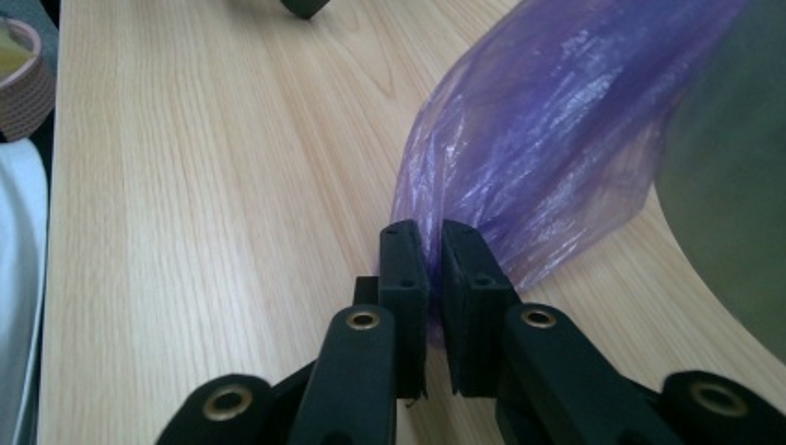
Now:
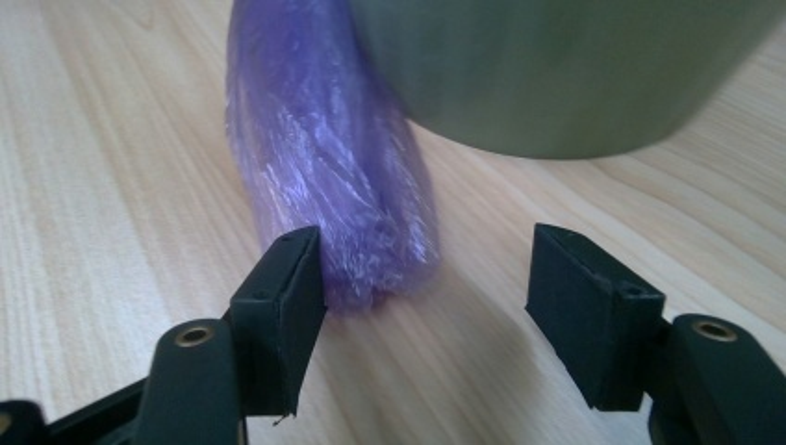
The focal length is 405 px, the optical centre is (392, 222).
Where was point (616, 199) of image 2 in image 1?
out of view
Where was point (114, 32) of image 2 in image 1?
[349, 94]
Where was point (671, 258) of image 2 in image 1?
out of view
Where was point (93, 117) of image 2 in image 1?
[341, 233]
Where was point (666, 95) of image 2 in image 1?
out of view
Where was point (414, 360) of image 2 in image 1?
out of view
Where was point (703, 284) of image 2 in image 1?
out of view
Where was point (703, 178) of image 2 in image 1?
out of view
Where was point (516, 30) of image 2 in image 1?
out of view
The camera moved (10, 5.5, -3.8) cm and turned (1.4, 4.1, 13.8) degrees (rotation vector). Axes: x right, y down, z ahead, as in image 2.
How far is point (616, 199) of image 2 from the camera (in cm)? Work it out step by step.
Match in image 1: out of view, so can't triangulate
Estimated depth ~ 13.8 cm
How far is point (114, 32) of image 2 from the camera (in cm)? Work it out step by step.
Match in image 1: (349, 94)
Lens distortion: small
Corrected for the turn = (349, 94) rotated by (-1.4, -4.1, -13.8) degrees = (292, 121)
Parallax in x = 292 - 114 = 178 px
Pixels from centre = 292 - 392 = -100 px
Depth = (focal length * move right - pixels from centre * move ahead) / parallax = (405 * 10 - (-100) * (-3.8)) / 178 = (4050 - 380) / 178 = 3670 / 178 = 20.6 cm
